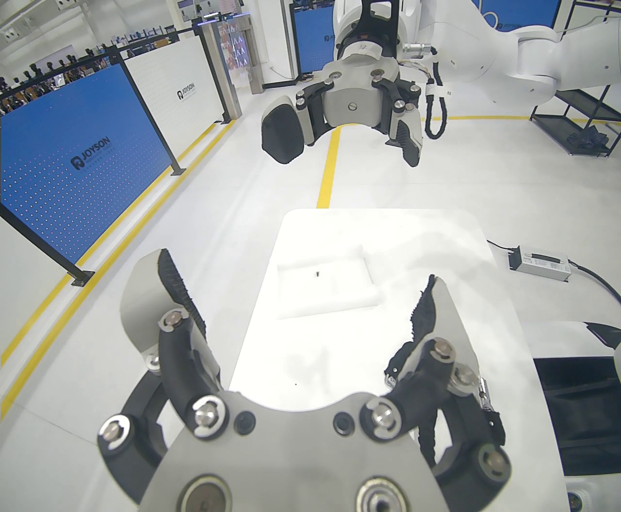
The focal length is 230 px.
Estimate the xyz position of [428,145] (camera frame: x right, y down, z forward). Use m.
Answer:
(1.289, -1.124, 2.217)

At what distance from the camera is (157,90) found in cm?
224.8

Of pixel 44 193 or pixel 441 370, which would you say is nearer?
pixel 441 370

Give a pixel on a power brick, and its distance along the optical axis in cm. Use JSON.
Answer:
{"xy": [540, 262], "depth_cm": 115.0}

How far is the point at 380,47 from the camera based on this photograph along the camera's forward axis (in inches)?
8.25

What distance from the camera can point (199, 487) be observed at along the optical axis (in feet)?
0.15

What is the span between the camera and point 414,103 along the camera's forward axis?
7.67 inches

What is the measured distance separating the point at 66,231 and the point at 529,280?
9.683 ft

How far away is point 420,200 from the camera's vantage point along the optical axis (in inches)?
67.81

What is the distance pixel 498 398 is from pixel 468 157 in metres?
2.28

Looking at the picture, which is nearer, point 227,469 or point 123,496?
point 227,469

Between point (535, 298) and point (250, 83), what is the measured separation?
516.7 cm

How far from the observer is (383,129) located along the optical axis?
8.58 inches

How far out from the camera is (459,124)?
2.40 metres

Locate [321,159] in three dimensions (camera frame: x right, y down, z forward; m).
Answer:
(0.245, -1.009, 2.315)

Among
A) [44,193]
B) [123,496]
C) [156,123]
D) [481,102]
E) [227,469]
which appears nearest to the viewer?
[227,469]

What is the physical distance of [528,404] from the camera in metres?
0.38

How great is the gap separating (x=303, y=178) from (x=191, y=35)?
2.58m
